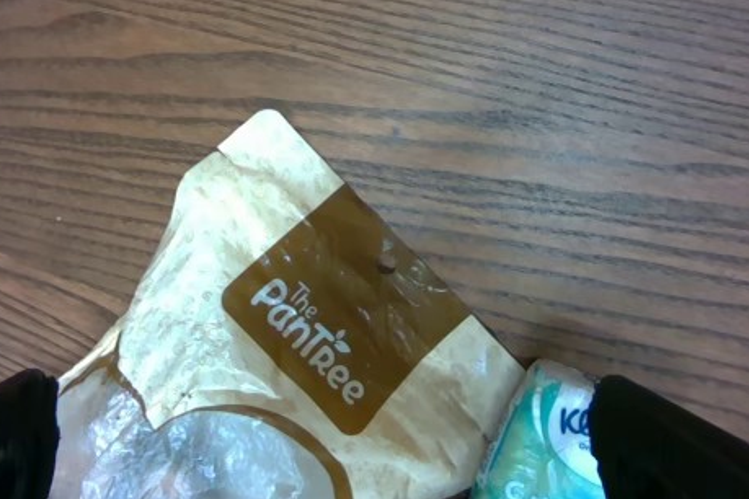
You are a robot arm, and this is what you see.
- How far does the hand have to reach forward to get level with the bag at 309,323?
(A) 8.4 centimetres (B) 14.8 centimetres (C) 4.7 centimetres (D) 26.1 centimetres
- (A)
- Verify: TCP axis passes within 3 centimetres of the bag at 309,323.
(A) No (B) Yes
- (A)
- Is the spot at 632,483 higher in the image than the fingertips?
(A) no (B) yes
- (A)
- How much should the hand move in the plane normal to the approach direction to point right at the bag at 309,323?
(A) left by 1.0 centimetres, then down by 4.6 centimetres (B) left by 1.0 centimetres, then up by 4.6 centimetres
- (A)
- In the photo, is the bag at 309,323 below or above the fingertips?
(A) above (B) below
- (A)
